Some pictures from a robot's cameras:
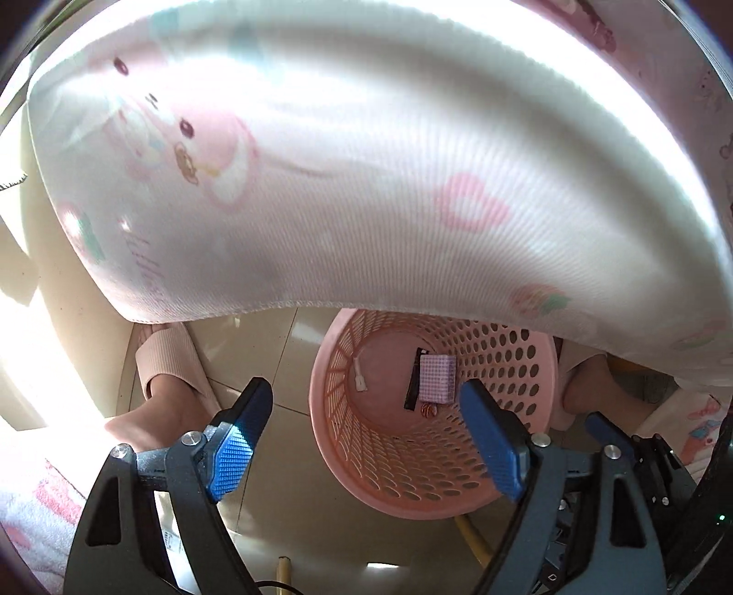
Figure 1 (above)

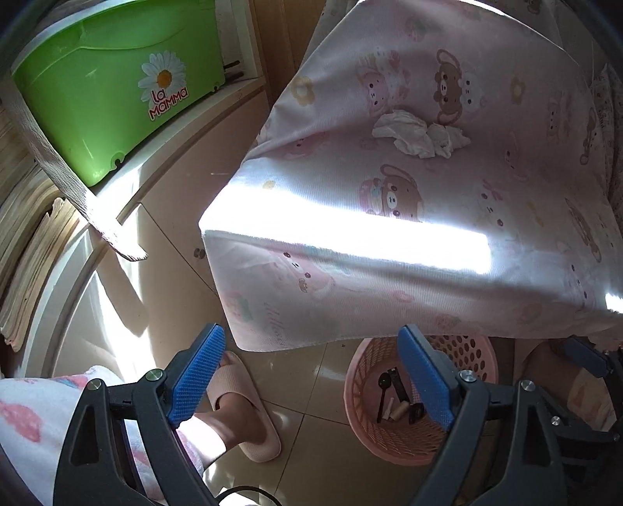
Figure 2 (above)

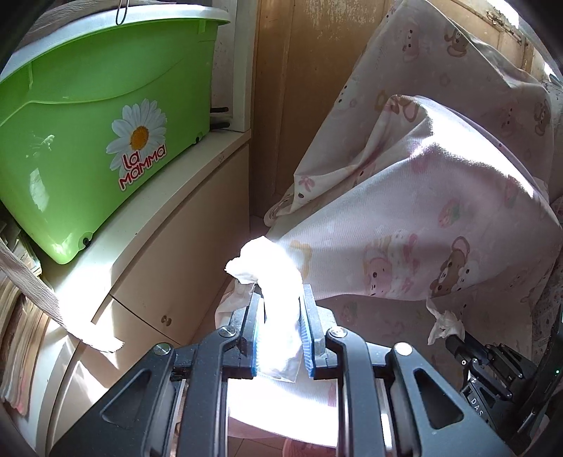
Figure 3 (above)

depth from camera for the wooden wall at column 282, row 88 About 50.3 cm.
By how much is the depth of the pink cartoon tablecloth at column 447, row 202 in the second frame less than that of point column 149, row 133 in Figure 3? 7.6 cm.
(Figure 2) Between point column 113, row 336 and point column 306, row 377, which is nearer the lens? Point column 113, row 336.
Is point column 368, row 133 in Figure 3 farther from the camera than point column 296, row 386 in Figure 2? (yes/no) No.
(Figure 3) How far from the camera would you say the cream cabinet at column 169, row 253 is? About 33.0 cm.
